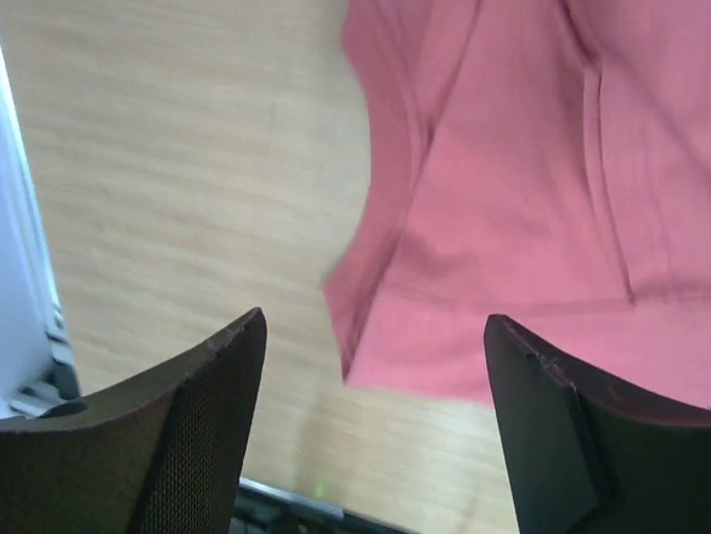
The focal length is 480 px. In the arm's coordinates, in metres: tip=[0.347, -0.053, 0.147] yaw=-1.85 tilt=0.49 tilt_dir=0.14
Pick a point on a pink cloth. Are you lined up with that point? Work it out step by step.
Pink cloth: at (574, 123)
Where the gripper would land: (431, 200)
Offset right in the image: about 0.068 m
Offset up in the image: about 0.045 m
Image right, in the arm's axes = (cos(yaw), sin(yaw)) = (cos(-1.85), sin(-1.85)) = (-0.276, -0.961)
Image up, in the arm's axes = (-sin(yaw), cos(yaw)) = (0.961, -0.276)
Move = offset right * image right + offset up * image up = 0.068 * (-0.276, -0.961) + 0.045 * (0.961, -0.276) = (0.024, -0.078) m
New position = tip + move = (0.347, -0.053) + (0.024, -0.078) = (0.371, -0.131) m
Length of the move = sqrt(0.024^2 + (-0.078)^2) = 0.082 m
Lined up (within 0.02 m)? 0.082 >= 0.02, so no
